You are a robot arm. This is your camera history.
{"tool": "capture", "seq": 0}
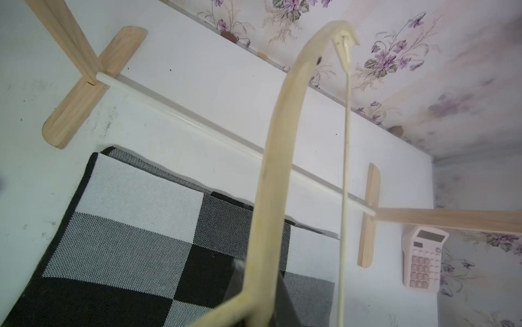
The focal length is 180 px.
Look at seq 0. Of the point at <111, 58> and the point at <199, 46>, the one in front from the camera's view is the point at <111, 58>.
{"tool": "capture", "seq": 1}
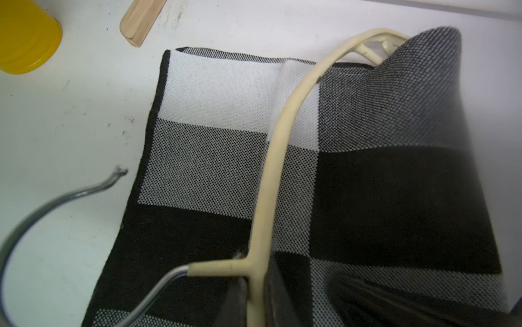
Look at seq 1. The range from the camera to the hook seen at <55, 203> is 18.1 centimeters.
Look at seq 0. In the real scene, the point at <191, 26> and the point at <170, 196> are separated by 31.8 centimeters, point to point.
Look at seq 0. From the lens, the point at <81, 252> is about 24.1 centimeters away.
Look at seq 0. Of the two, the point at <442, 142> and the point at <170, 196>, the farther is the point at <442, 142>.
